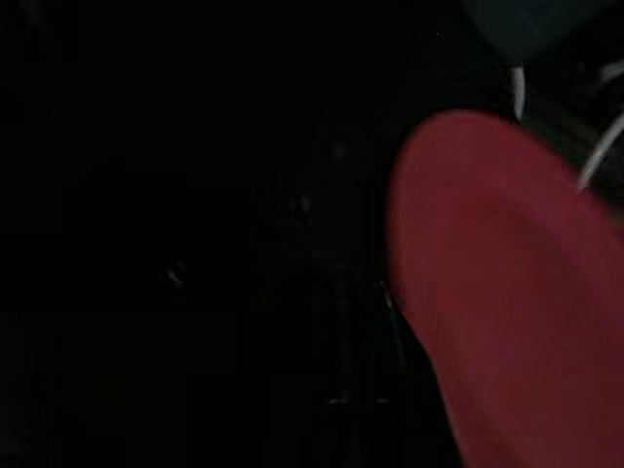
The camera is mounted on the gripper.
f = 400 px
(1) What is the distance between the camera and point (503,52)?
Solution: About 35.5 cm
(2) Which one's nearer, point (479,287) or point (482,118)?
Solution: Point (479,287)
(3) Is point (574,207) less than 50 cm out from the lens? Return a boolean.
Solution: True
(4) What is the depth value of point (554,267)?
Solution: About 21.8 cm
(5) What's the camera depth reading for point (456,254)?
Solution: About 17.7 cm
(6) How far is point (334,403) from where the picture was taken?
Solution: About 6.1 cm
